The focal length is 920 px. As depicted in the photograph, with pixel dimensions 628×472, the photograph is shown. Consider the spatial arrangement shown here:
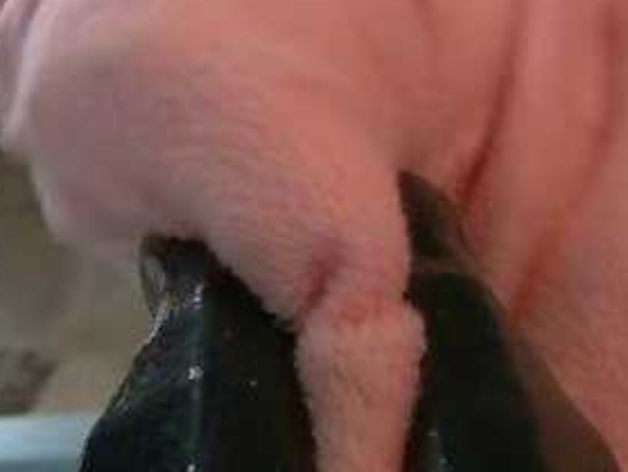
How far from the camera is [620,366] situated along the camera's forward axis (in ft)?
0.291

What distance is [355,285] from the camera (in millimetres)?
65

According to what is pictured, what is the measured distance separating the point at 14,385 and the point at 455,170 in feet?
3.937

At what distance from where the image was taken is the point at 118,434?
2.56 inches

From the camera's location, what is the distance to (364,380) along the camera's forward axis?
0.063 meters

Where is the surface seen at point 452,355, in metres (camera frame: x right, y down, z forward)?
(0.010, 0.008, 0.065)

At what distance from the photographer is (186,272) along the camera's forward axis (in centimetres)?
7.4

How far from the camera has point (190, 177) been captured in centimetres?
7.2

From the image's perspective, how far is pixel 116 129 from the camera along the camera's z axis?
0.078 meters

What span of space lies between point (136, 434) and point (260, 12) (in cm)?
3.7

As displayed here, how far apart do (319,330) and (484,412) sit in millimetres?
12

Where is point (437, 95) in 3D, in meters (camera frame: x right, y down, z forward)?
(0.013, -0.015, 0.095)

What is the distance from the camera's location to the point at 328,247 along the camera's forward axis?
0.066 m

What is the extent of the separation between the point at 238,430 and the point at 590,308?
45 millimetres

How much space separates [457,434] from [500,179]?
4.4cm

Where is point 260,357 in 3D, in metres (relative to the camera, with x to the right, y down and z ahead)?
(-0.004, 0.009, 0.066)

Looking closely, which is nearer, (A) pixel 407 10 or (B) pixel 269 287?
(B) pixel 269 287

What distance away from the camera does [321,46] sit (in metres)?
0.079
